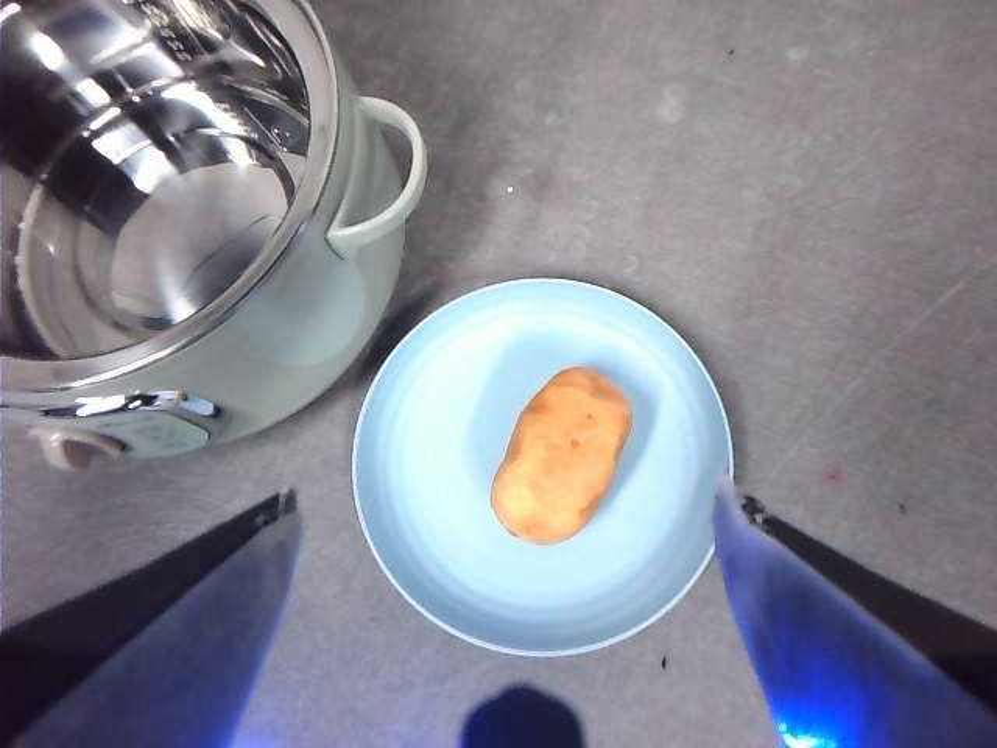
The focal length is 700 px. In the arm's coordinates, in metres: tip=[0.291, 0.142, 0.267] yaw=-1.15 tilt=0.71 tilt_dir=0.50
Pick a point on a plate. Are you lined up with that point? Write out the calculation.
Plate: at (447, 396)
Going straight down, the gripper lands at: (539, 579)
Error right in the image: about -0.052 m
Error up in the image: about 0.100 m
Image right, in the arm's axes = (cos(yaw), sin(yaw)) = (cos(-1.15), sin(-1.15)) = (0.408, -0.913)
Image up, in the arm's axes = (-sin(yaw), cos(yaw)) = (0.913, 0.408)
Move = error right * image right + error up * image up = -0.052 * (0.408, -0.913) + 0.100 * (0.913, 0.408) = (0.070, 0.088) m
Goal = tip + move = (0.291, 0.142) + (0.070, 0.088) = (0.361, 0.230) m
Distance to move = sqrt(0.070^2 + 0.088^2) = 0.112 m
Lined up (within 0.02 m)? 0.112 >= 0.02, so no
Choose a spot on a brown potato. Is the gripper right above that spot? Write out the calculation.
Brown potato: at (572, 429)
Going straight down, the gripper lands at: (539, 579)
Error right in the image: about 0.018 m
Error up in the image: about 0.067 m
Image right, in the arm's axes = (cos(yaw), sin(yaw)) = (cos(-1.15), sin(-1.15)) = (0.408, -0.913)
Image up, in the arm's axes = (-sin(yaw), cos(yaw)) = (0.913, 0.408)
Move = error right * image right + error up * image up = 0.018 * (0.408, -0.913) + 0.067 * (0.913, 0.408) = (0.069, 0.011) m
Goal = tip + move = (0.291, 0.142) + (0.069, 0.011) = (0.360, 0.153) m
Distance to move = sqrt(0.069^2 + 0.011^2) = 0.070 m
Lined up (within 0.02 m)? 0.070 >= 0.02, so no
